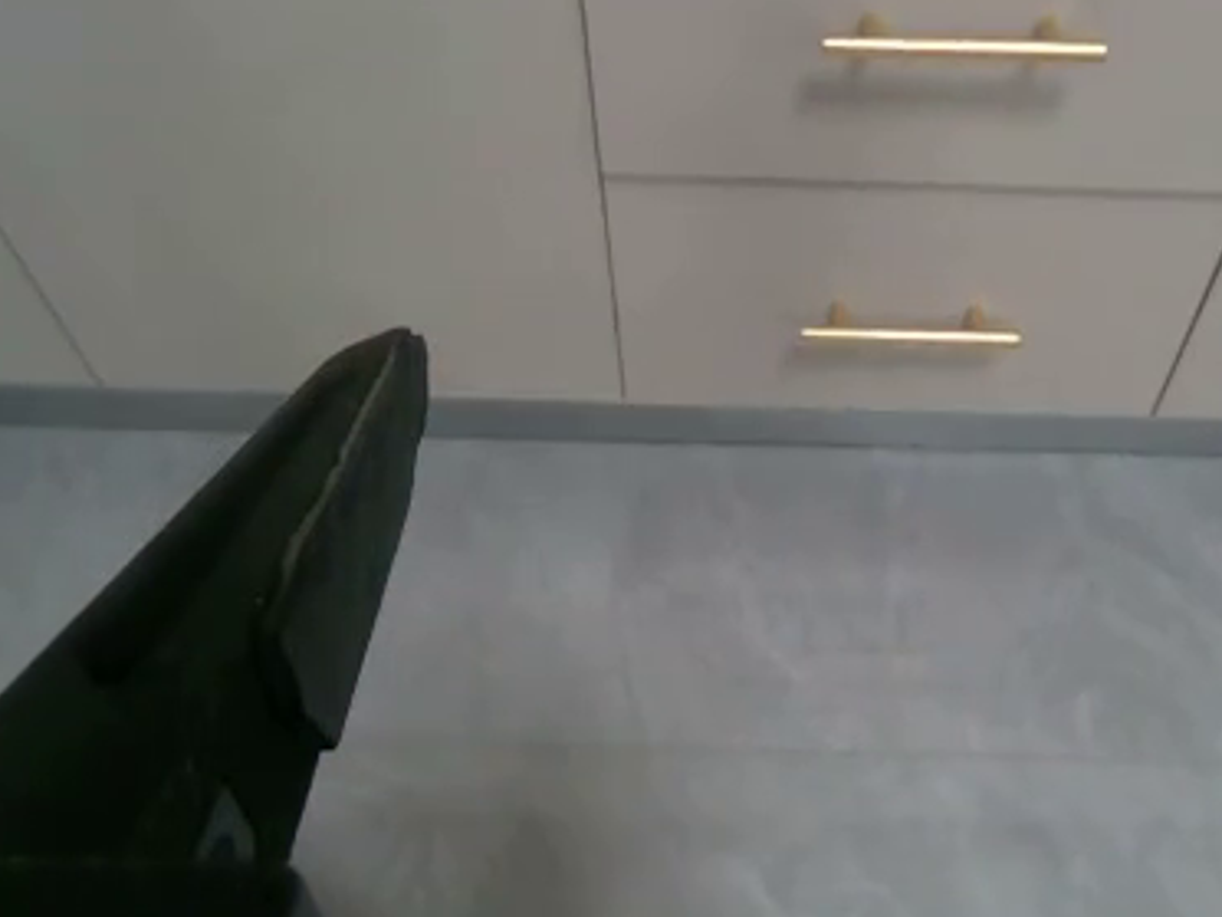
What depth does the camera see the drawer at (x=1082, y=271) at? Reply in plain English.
The range from the camera to the drawer at (x=1082, y=271) is 69.9 cm.

